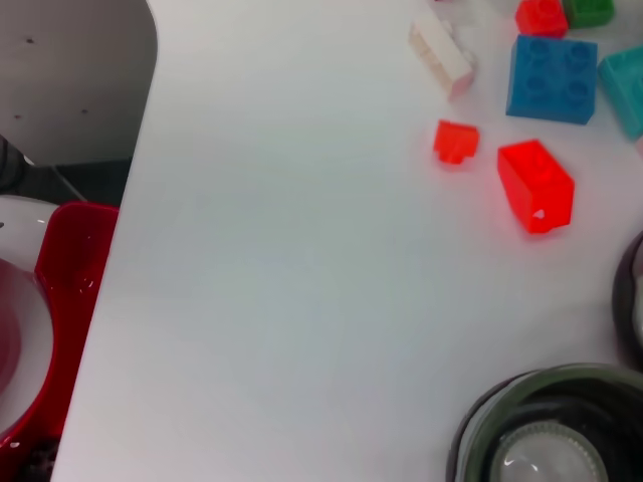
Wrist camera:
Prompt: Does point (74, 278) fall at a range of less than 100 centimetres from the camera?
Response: Yes.

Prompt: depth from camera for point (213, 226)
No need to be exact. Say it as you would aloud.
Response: Twenty-four centimetres.

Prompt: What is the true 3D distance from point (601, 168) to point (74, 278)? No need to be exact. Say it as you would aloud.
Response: Sixty-five centimetres.

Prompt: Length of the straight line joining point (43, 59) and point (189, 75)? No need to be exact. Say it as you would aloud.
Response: Fifty-seven centimetres.

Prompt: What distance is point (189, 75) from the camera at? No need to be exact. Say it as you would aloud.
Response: Twenty-five centimetres.

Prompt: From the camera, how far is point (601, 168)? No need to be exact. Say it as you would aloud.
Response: Twenty-four centimetres.

